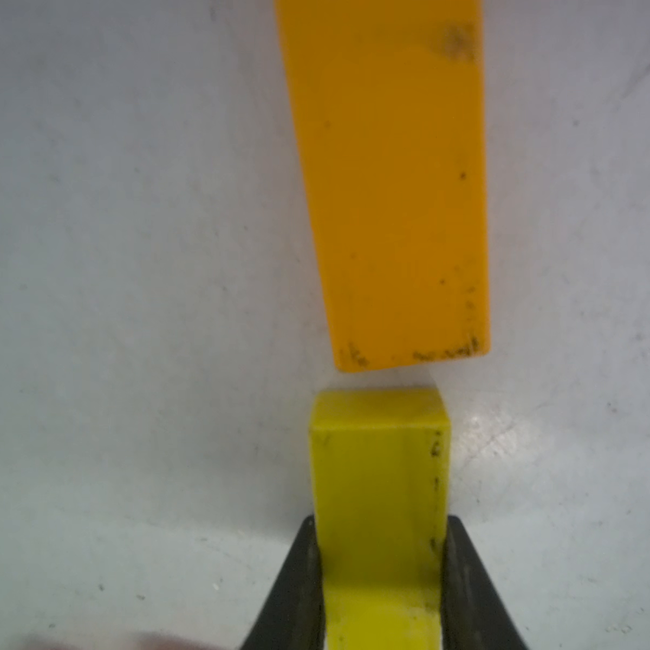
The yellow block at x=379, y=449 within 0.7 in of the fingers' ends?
no
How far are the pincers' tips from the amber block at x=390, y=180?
The distance separating the amber block at x=390, y=180 from the fingertips is 82 mm.
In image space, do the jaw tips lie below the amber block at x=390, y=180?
Yes.
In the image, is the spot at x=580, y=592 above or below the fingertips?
In the image, the spot at x=580, y=592 is below the fingertips.
